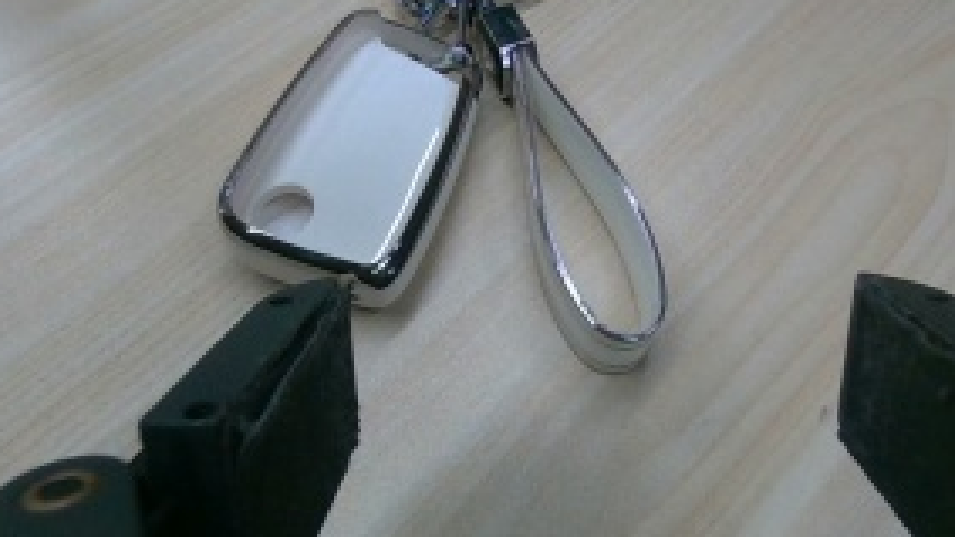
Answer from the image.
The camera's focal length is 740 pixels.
How broad is the white strap?
Options: 48 millimeters | 11 millimeters | 23 millimeters | 5 millimeters
=> 23 millimeters
Distance of the white strap from the lens?
Options: 67 millimeters | 281 millimeters | 138 millimeters | 33 millimeters
=> 138 millimeters
